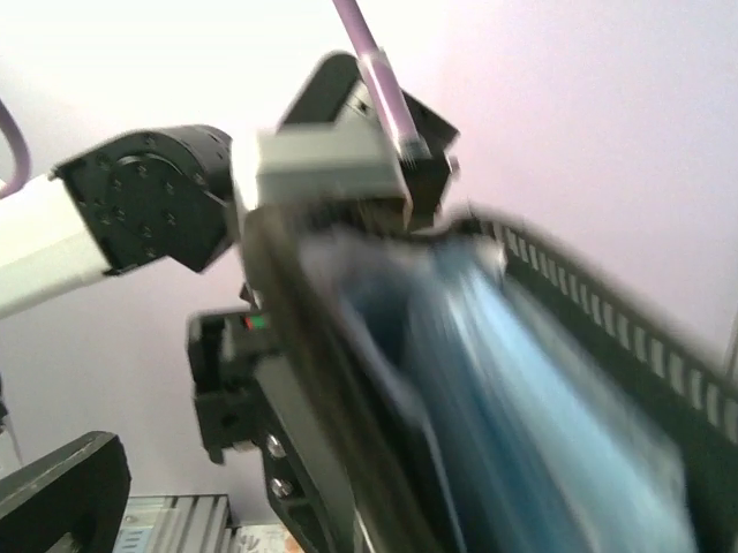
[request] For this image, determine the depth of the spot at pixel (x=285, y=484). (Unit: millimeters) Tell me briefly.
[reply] About 160 millimetres from the camera.
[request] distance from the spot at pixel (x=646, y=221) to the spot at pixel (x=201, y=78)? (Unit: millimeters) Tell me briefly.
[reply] Approximately 550 millimetres.
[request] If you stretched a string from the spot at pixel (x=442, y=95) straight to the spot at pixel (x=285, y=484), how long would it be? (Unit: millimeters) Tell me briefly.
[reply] roughly 485 millimetres
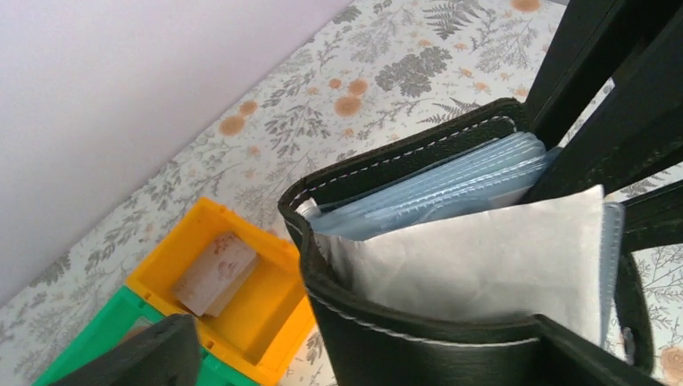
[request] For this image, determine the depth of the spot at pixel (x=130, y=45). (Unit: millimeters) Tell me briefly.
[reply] About 461 millimetres from the camera.
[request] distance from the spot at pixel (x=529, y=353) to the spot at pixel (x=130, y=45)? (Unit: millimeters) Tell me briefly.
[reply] Approximately 524 millimetres.
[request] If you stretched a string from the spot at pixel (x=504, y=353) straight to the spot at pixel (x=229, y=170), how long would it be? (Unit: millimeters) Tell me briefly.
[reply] roughly 521 millimetres
